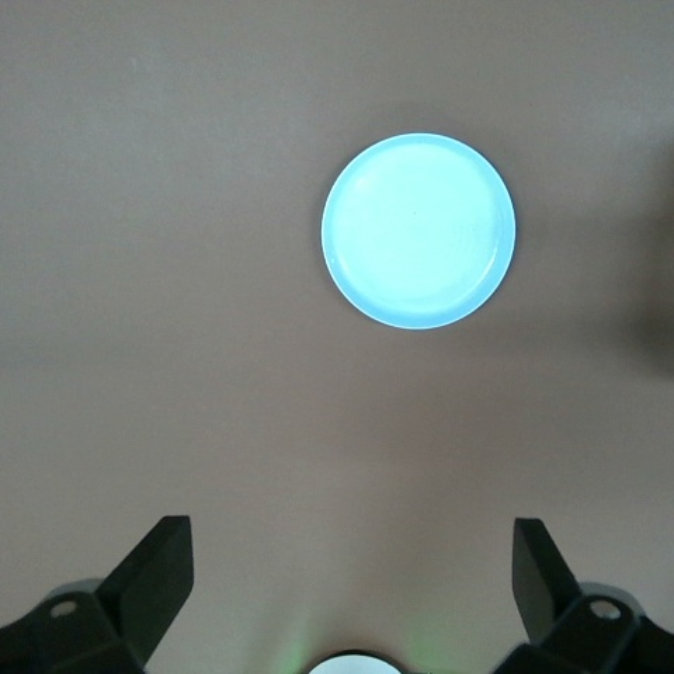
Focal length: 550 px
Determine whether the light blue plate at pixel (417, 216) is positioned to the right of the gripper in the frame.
Yes

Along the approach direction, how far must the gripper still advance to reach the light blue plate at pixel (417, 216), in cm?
38.1 centimeters

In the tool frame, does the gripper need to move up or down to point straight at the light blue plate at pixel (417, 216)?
Up

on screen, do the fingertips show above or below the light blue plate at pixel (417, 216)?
Below

